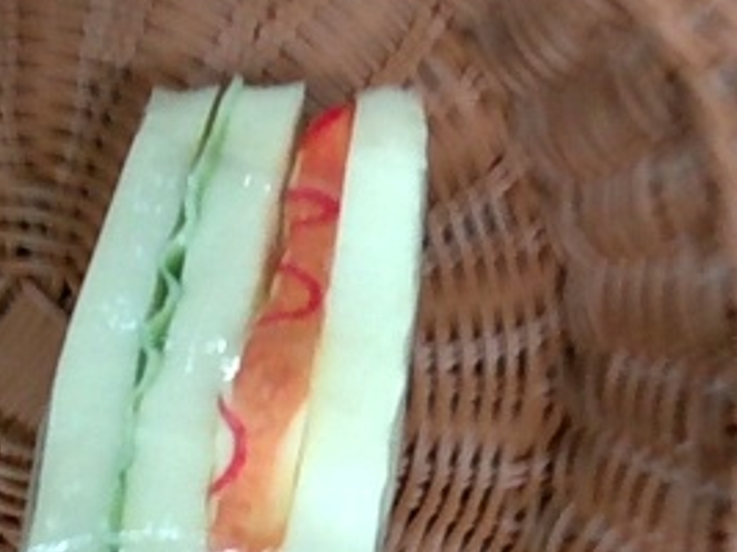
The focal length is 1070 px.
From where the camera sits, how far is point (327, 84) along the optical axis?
19.7cm

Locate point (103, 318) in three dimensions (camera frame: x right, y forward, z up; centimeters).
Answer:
(-3.6, 14.3, -0.6)

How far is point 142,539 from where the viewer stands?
0.128 m

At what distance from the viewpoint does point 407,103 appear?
0.175 meters

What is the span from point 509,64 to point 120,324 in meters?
0.087

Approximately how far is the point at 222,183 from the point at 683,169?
0.075 m

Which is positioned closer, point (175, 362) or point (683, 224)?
point (175, 362)

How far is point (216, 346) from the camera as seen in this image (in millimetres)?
140

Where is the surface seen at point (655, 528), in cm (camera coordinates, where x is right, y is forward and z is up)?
(5.2, 19.5, -4.6)

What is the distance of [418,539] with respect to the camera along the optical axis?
0.217m

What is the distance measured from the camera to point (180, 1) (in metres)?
0.195

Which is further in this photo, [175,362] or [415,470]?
[415,470]

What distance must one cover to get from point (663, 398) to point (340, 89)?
0.080 m

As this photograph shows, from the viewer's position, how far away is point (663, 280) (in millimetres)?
186

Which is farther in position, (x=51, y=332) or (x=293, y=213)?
(x=51, y=332)

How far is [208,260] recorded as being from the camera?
14.7cm

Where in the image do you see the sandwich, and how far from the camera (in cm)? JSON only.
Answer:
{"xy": [224, 492], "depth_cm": 13.1}
